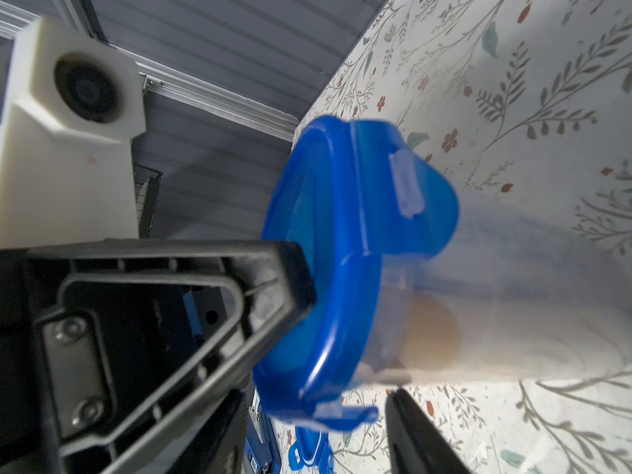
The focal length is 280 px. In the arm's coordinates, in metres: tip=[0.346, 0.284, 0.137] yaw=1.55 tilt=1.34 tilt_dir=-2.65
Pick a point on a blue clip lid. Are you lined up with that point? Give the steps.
Blue clip lid: at (361, 203)
Where the gripper would land if lowered vertically: (322, 404)
Offset right in the picture ≈ 0.058 m
Offset up in the picture ≈ 0.031 m
Picture right, in the arm's axes = (cos(yaw), sin(yaw)) = (cos(1.55), sin(1.55)) = (0.021, 1.000)
Picture up, in the arm's axes = (-sin(yaw), cos(yaw)) = (-1.000, 0.021)
Move = offset right × picture right + offset up × picture up = 0.058 × (0.021, 1.000) + 0.031 × (-1.000, 0.021) = (-0.030, 0.059) m
Goal = tip + move = (0.346, 0.284) + (-0.030, 0.059) = (0.316, 0.343) m
Distance to move = √((-0.030)² + 0.059²) = 0.066 m
Lined up (within 0.02 m)? 0.066 ≥ 0.02, so no
